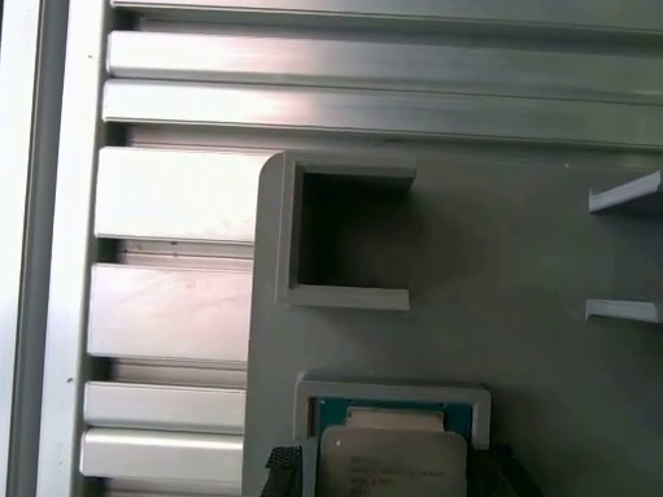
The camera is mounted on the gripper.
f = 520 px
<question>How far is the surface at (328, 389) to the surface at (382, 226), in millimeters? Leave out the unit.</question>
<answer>54</answer>
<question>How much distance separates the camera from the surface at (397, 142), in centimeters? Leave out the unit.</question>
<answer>17.6</answer>
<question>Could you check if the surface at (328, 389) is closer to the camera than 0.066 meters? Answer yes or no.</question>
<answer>no</answer>
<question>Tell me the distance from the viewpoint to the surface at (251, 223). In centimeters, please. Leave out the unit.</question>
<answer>17.7</answer>
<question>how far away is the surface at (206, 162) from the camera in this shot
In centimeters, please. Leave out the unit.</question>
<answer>17.9</answer>
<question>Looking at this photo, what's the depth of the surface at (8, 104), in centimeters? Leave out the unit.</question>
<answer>18.4</answer>
